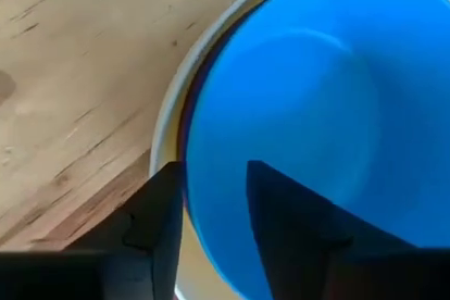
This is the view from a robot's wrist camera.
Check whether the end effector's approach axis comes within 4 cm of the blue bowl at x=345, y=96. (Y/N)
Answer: N
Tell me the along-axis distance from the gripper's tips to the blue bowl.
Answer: 6 cm
